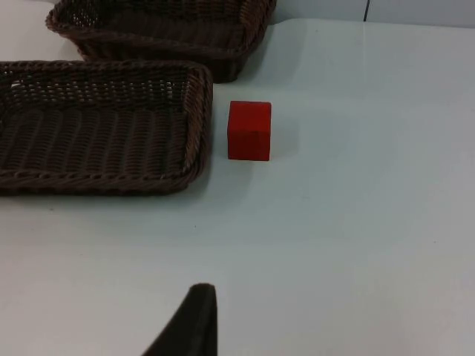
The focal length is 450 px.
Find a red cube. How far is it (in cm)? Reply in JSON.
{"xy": [249, 116], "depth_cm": 49.9}
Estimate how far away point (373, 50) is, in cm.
66.2
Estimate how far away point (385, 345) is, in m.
0.382
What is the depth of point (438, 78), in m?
0.616
